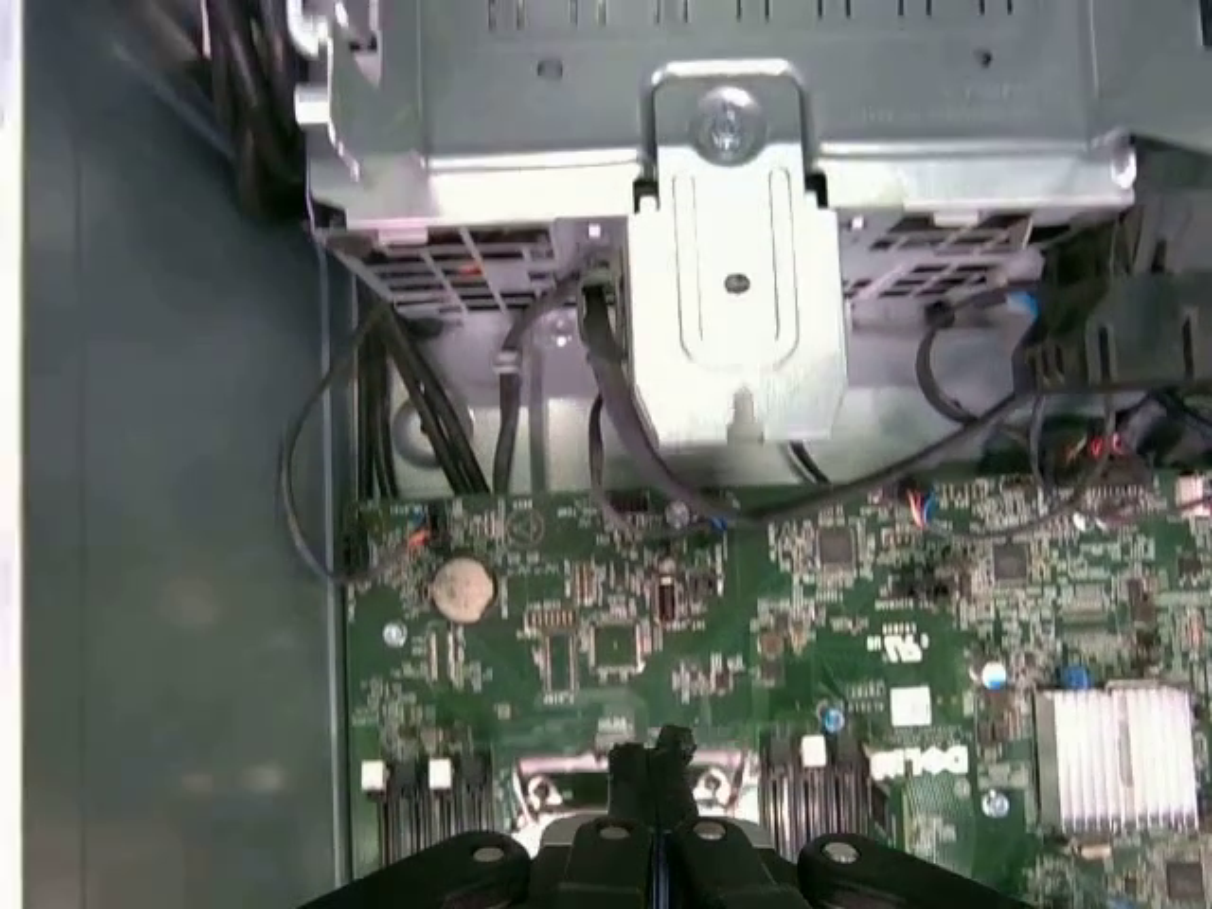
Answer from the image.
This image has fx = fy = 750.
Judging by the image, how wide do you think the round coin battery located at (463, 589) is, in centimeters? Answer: 2.3 centimeters
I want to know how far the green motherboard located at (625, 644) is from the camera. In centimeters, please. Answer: 24.9 centimeters
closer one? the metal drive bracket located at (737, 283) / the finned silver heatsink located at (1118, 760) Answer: the metal drive bracket
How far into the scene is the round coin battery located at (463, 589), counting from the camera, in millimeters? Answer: 244 millimeters
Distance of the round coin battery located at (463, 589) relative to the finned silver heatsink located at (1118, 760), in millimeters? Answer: 219 millimeters
